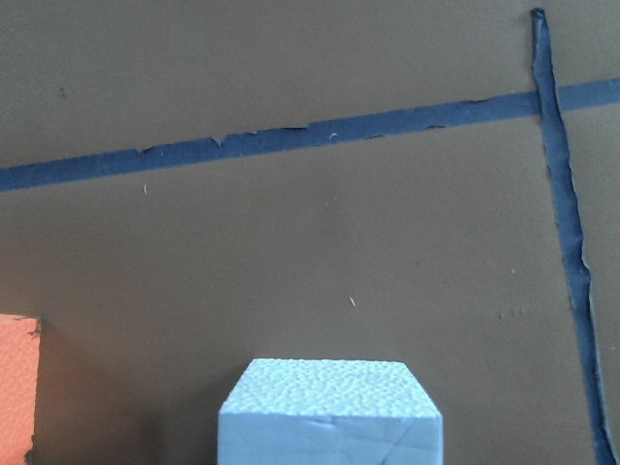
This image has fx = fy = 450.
Operator: Need depth of the surface at (11, 315) from the camera.
A) 4 inches B) 7 inches C) 2 inches
Robot: B
Operator: Distance of the surface at (361, 357) from the lens?
A) 5 inches B) 7 inches C) 3 inches
Robot: B
Operator: depth from camera for the surface at (532, 87)
A) 7 inches B) 1 inch C) 4 inches D) 2 inches
Robot: A
